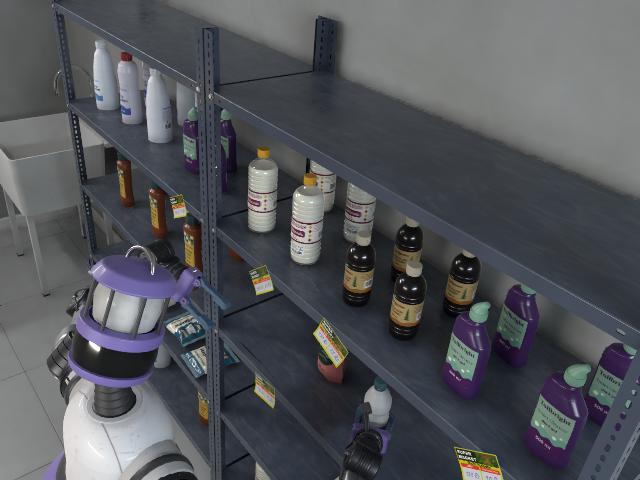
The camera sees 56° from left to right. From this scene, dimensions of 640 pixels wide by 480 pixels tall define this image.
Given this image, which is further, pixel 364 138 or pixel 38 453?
pixel 38 453

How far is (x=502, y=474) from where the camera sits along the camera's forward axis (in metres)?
1.085

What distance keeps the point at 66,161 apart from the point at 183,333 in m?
1.322

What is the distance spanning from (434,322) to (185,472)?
2.214 feet

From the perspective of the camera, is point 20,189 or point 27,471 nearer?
point 27,471

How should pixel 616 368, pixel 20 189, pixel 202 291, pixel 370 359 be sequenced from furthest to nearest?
pixel 20 189 > pixel 202 291 > pixel 370 359 > pixel 616 368

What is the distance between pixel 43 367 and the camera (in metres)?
2.957

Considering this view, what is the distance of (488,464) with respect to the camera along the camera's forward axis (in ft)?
3.627

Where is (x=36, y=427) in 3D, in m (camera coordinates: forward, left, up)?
(2.644, 1.259, -0.833)

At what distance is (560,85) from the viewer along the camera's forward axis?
48.41 inches

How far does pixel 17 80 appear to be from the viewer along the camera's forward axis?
11.904ft

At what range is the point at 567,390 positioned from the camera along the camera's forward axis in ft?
3.347

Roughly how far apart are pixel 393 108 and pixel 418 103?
0.248 ft

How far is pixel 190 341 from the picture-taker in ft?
7.937

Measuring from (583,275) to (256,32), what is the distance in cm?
148.9

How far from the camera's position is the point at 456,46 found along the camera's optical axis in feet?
4.608

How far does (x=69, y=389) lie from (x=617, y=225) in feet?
3.590

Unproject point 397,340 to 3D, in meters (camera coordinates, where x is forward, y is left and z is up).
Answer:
(1.365, -0.178, -0.230)

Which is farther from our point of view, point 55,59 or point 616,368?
point 55,59

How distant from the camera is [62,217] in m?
4.195

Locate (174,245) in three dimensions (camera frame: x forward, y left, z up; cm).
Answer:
(234.1, 57.2, -2.2)

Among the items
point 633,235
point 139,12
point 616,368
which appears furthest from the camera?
point 139,12

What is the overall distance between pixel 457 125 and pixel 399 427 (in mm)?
825
